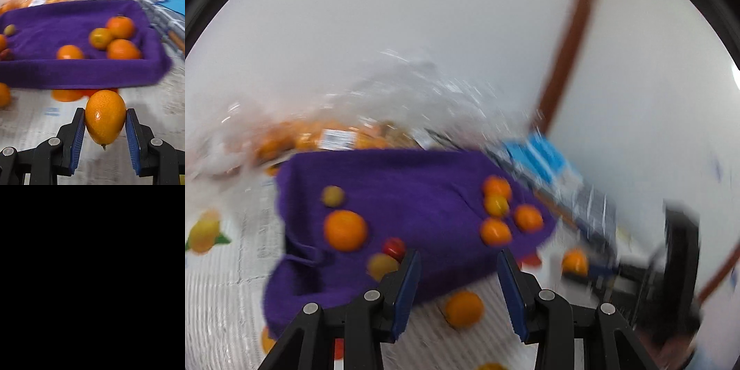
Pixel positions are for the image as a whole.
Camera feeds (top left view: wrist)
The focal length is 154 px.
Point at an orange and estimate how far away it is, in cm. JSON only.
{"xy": [105, 118], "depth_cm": 10.3}
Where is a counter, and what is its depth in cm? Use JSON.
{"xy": [152, 116], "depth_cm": 15.4}
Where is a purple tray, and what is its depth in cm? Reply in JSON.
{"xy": [57, 76], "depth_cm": 17.1}
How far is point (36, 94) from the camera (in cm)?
18.0
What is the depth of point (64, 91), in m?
0.182
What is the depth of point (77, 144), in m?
0.083
